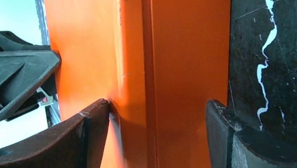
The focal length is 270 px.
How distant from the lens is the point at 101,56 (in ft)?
0.487

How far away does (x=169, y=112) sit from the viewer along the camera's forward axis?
14.6cm

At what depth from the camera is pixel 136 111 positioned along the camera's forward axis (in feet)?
0.449

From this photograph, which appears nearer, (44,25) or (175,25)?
(175,25)

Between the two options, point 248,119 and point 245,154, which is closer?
point 245,154

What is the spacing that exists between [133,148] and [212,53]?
0.067 meters

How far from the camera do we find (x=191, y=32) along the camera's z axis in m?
0.138

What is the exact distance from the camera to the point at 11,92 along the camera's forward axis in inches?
10.64

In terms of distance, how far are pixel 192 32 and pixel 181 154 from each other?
7.0cm

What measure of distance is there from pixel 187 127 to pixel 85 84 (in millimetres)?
76

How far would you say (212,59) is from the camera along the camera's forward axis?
0.491ft

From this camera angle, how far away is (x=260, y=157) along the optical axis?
6.5cm

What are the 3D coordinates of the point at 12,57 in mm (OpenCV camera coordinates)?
(-127, -25, 264)

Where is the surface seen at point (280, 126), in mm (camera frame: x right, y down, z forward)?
(68, 22, 136)

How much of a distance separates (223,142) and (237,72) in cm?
6.6

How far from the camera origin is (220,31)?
0.147 m

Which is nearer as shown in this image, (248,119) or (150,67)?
(150,67)

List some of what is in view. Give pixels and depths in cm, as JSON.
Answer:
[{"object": "box", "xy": [136, 14], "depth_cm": 12.2}]
